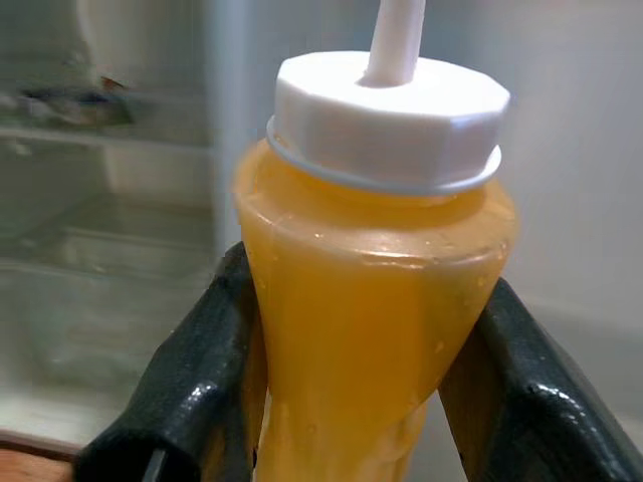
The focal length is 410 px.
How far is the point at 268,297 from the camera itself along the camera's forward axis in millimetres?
64

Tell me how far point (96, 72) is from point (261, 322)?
74.3 centimetres

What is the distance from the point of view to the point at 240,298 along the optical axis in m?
0.07

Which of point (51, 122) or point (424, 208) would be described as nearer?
point (424, 208)

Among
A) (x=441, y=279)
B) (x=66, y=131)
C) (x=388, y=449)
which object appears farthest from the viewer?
(x=66, y=131)

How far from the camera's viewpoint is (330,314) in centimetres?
6.0

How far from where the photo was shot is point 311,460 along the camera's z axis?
81mm

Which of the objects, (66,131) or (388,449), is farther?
(66,131)

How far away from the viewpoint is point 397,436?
0.249ft

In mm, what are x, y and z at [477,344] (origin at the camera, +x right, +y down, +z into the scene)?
(24, 17, 64)

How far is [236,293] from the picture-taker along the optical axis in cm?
6.5

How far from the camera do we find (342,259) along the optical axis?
0.179 feet

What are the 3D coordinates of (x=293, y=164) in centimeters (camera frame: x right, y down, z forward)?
(-0.4, -1.1, 6.1)

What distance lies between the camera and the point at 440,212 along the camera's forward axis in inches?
2.45

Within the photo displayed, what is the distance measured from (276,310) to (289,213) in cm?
1.6

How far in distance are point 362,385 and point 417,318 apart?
1.6cm

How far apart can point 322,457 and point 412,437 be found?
0.060ft

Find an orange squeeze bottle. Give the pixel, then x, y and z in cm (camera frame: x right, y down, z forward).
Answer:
(378,271), at (0.8, 0.5, 5.4)
